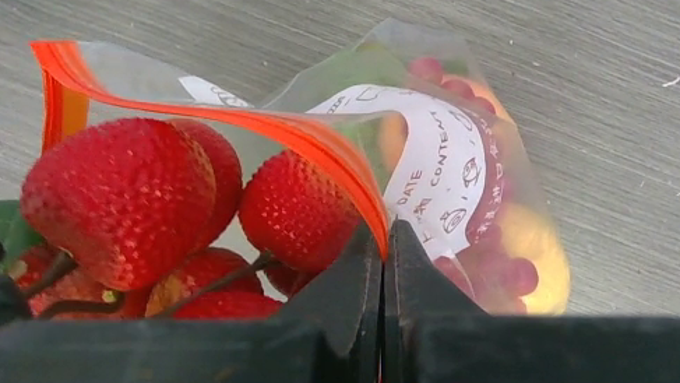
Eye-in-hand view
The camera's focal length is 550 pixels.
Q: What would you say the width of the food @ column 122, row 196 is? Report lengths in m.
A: Somewhere near 0.038 m.
